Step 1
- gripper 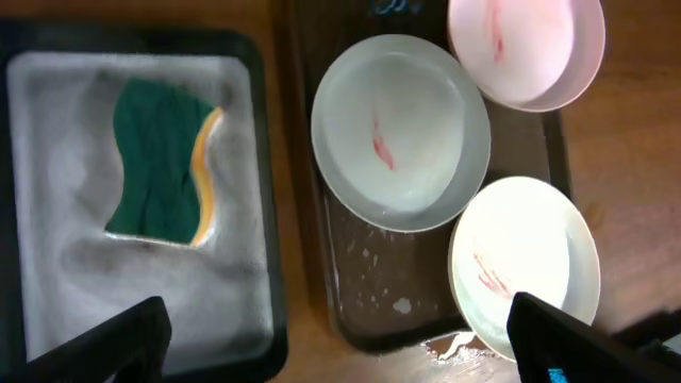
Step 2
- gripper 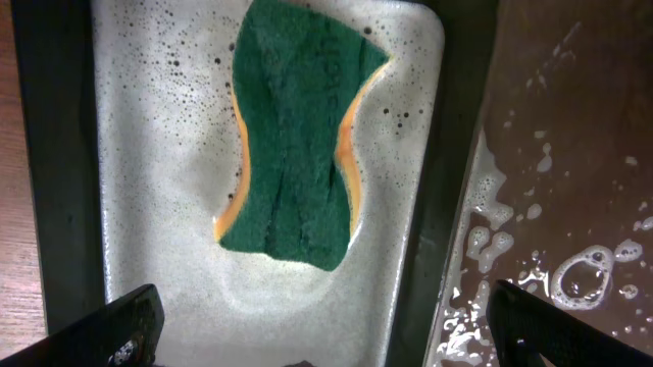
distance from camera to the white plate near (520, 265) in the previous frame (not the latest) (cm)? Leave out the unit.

37.4

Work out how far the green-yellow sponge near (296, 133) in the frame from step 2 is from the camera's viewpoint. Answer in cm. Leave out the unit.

15.6

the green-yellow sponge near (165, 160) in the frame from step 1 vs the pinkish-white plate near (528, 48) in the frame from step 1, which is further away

pinkish-white plate

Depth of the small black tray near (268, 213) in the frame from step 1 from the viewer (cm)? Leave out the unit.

29.9

